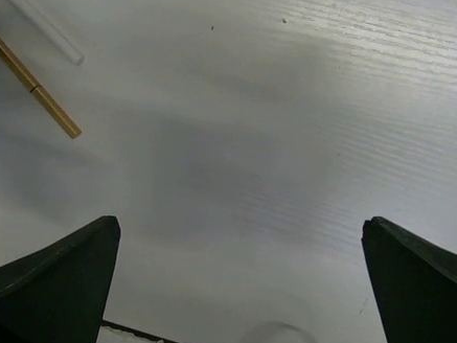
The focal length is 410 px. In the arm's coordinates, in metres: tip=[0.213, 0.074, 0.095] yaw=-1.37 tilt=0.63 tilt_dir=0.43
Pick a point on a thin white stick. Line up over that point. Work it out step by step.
Thin white stick: pixel (45, 24)
Going straight down, the gripper lands at: (270, 154)
Gap right in the picture ~ -0.141 m
Gap up in the picture ~ 0.079 m
Picture right, in the arm's axes = (cos(yaw), sin(yaw)) = (cos(-1.37), sin(-1.37)) = (0.199, -0.980)
Picture up, in the arm's axes = (-sin(yaw), cos(yaw)) = (0.980, 0.199)
Move = gap right * picture right + gap up * picture up = -0.141 * (0.199, -0.980) + 0.079 * (0.980, 0.199) = (0.049, 0.154) m
Goal = tip + move = (0.213, 0.074) + (0.049, 0.154) = (0.262, 0.228) m
Distance to move = sqrt(0.049**2 + 0.154**2) = 0.162 m
Lined up before the move (within 0.02 m)? 0.162 >= 0.02, so no
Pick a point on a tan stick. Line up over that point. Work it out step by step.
Tan stick: pixel (22, 69)
Going straight down, the gripper lands at: (270, 154)
Gap right in the picture ~ -0.161 m
Gap up in the picture ~ 0.052 m
Picture right, in the arm's axes = (cos(yaw), sin(yaw)) = (cos(-1.37), sin(-1.37)) = (0.199, -0.980)
Picture up, in the arm's axes = (-sin(yaw), cos(yaw)) = (0.980, 0.199)
Move = gap right * picture right + gap up * picture up = -0.161 * (0.199, -0.980) + 0.052 * (0.980, 0.199) = (0.019, 0.168) m
Goal = tip + move = (0.213, 0.074) + (0.019, 0.168) = (0.232, 0.242) m
Distance to move = sqrt(0.019**2 + 0.168**2) = 0.169 m
Lined up before the move (within 0.02 m)? 0.169 >= 0.02, so no
